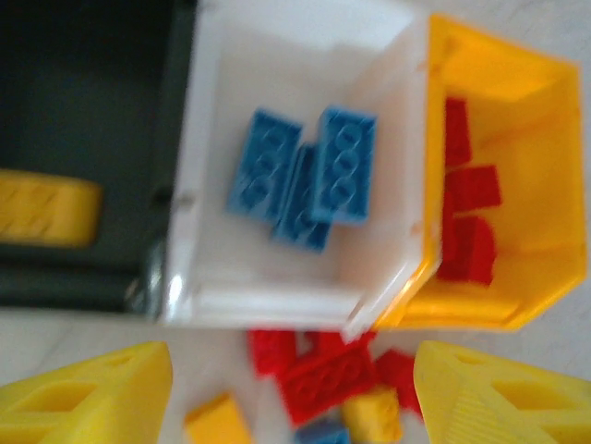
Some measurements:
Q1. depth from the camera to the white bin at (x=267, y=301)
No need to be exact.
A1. roughly 0.20 m

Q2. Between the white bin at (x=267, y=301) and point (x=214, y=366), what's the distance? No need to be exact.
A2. roughly 0.07 m

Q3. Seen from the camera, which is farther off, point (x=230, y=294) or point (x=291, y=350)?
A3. point (x=291, y=350)

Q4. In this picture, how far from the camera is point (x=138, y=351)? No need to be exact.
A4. roughly 0.08 m

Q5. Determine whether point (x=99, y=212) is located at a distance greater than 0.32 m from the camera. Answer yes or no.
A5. no

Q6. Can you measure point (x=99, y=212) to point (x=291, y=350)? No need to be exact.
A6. roughly 0.14 m

